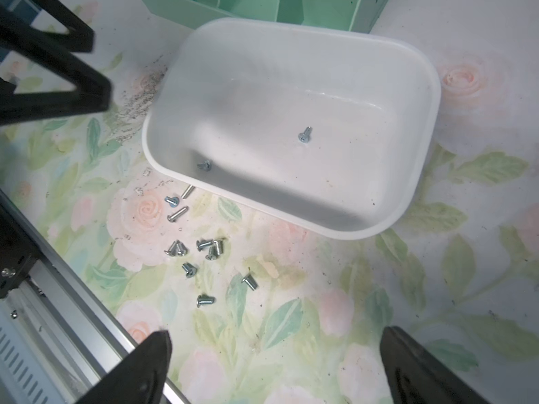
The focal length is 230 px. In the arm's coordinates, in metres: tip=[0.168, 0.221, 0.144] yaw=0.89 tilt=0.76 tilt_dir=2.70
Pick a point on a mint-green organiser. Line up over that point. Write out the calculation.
Mint-green organiser: at (310, 13)
Going straight down, the gripper lands at: (300, 300)
Error right in the image ≈ 0.024 m
Error up in the image ≈ 0.306 m
Image right, in the arm's axes = (cos(yaw), sin(yaw)) = (cos(0.89), sin(0.89)) = (0.629, 0.777)
Image up, in the arm's axes = (-sin(yaw), cos(yaw)) = (-0.777, 0.629)
Move = error right × image right + error up × image up = 0.024 × (0.629, 0.777) + 0.306 × (-0.777, 0.629) = (-0.223, 0.211) m
Goal = tip + move = (0.168, 0.221) + (-0.223, 0.211) = (-0.055, 0.432) m
Distance to move = √((-0.223)² + 0.211²) = 0.307 m
Lined up already (within 0.02 m)? 0.307 ≥ 0.02, so no
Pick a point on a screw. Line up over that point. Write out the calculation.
Screw: at (176, 214)
Going straight down, the gripper lands at: (300, 300)
Error right in the image ≈ -0.140 m
Error up in the image ≈ 0.084 m
Image right, in the arm's axes = (cos(yaw), sin(yaw)) = (cos(0.89), sin(0.89)) = (0.629, 0.777)
Image up, in the arm's axes = (-sin(yaw), cos(yaw)) = (-0.777, 0.629)
Move = error right × image right + error up × image up = -0.140 × (0.629, 0.777) + 0.084 × (-0.777, 0.629) = (-0.153, -0.056) m
Goal = tip + move = (0.168, 0.221) + (-0.153, -0.056) = (0.015, 0.165) m
Distance to move = √((-0.153)² + (-0.056)²) = 0.163 m
Lined up already (within 0.02 m)? 0.163 ≥ 0.02, so no
